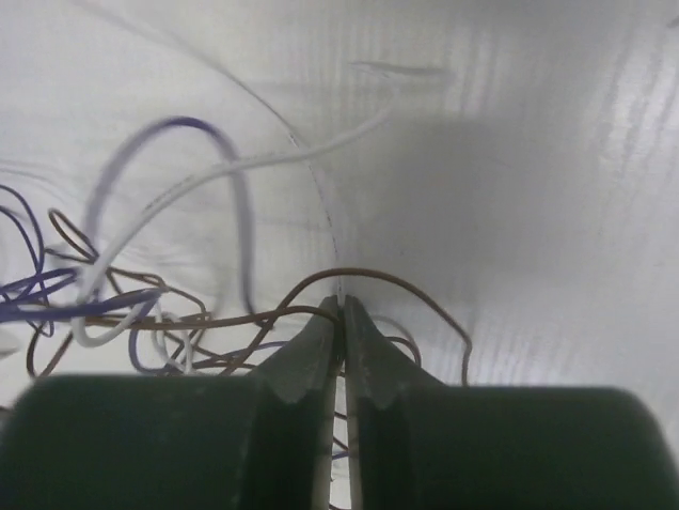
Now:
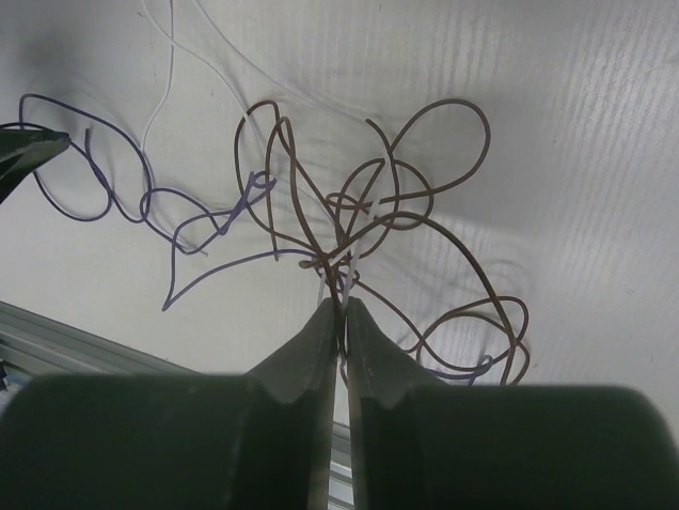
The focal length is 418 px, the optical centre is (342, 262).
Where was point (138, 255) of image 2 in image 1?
hidden
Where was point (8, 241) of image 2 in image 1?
hidden
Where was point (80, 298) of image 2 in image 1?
hidden
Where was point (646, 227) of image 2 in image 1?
out of view
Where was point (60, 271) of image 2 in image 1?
hidden
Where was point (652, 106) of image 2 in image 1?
out of view
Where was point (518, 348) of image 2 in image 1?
out of view
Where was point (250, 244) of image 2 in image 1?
hidden
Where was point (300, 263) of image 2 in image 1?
hidden
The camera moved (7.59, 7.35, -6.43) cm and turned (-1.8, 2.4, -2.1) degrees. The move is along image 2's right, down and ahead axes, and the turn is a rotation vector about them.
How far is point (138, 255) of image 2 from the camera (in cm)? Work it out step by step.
Same point in image 1: hidden, so can't triangulate
Depth by eye ≈ 26.8 cm
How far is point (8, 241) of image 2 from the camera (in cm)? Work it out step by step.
Same point in image 1: hidden, so can't triangulate
Depth by eye ≈ 31.4 cm
